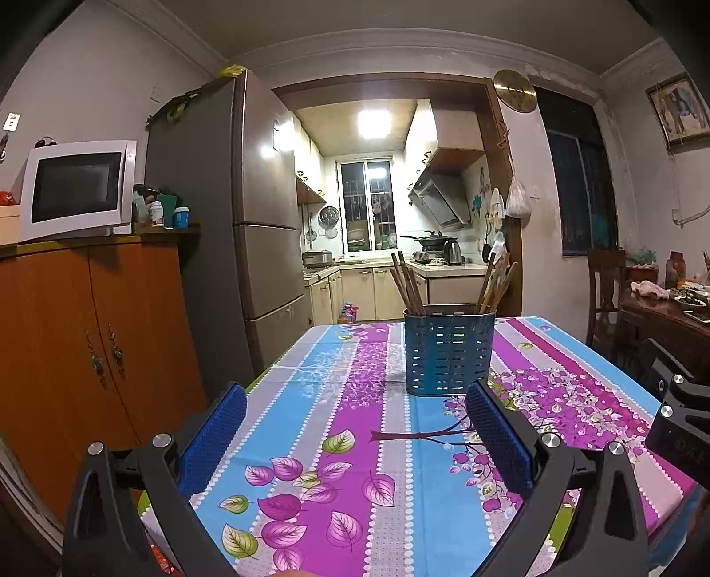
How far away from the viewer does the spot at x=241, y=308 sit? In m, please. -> 0.957
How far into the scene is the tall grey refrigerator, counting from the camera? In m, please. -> 0.919
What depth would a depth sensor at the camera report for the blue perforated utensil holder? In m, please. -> 0.409
